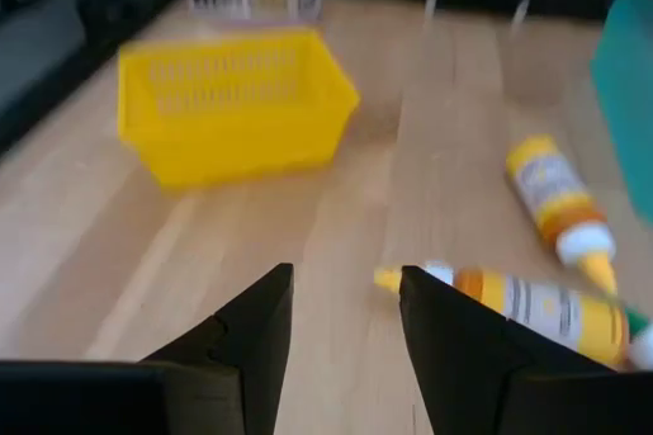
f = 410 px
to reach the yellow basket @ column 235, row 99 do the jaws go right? nope
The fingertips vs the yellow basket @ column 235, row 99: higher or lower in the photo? lower
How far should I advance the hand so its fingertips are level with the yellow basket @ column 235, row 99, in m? 0.262
